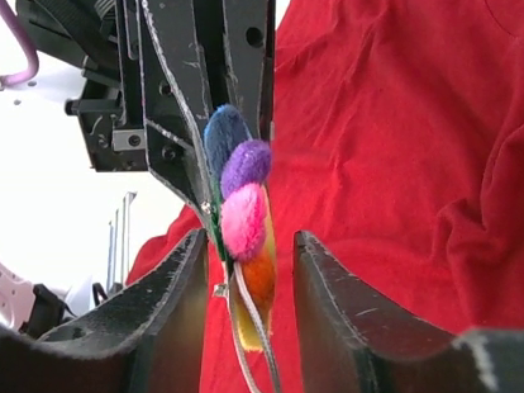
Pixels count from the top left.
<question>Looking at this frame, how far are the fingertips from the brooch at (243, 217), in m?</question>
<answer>0.027 meters</answer>
